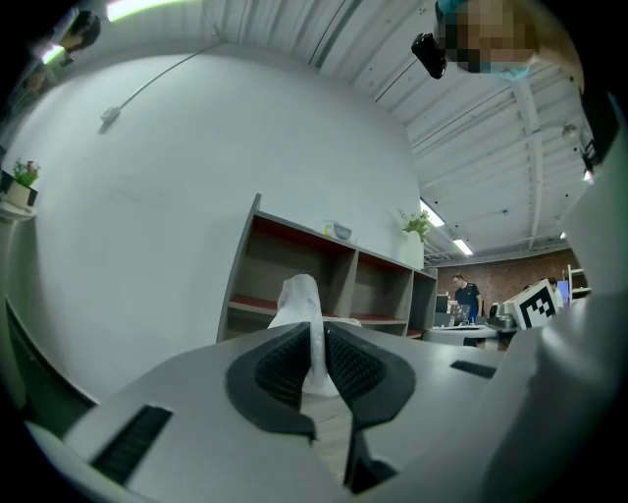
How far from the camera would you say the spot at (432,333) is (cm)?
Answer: 16.0 cm
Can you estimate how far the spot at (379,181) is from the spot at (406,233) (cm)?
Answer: 33.9 cm
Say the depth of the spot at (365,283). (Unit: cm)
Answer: 58.6 cm
